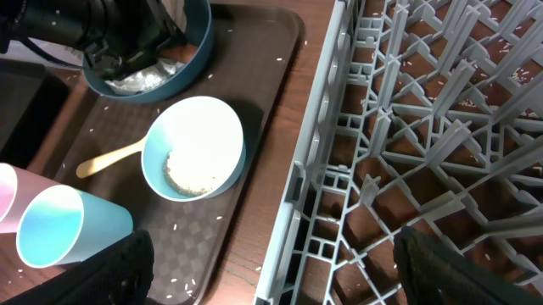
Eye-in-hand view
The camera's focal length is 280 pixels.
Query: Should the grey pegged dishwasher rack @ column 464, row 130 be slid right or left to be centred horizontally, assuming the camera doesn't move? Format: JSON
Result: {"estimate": "left"}
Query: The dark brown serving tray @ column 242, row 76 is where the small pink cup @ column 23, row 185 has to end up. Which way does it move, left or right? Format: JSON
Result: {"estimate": "right"}
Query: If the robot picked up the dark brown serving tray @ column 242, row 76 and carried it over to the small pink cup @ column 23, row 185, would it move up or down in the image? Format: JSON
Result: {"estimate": "down"}
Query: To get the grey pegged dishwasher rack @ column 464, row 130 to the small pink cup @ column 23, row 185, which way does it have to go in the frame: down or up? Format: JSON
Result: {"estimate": "down"}
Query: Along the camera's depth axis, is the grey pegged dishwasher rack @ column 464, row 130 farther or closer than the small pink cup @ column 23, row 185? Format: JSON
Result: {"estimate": "closer"}
